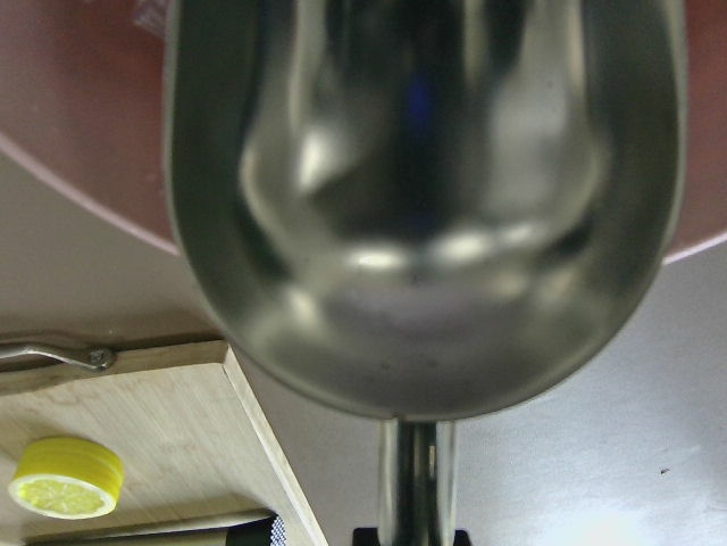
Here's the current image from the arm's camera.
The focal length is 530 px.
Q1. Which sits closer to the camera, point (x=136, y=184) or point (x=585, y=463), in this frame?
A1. point (x=136, y=184)

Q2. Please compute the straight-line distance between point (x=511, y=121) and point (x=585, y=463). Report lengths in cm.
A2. 34.1

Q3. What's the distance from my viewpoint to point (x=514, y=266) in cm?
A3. 12.4

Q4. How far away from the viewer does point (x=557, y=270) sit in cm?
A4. 12.5

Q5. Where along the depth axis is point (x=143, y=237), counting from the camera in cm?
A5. 12.1

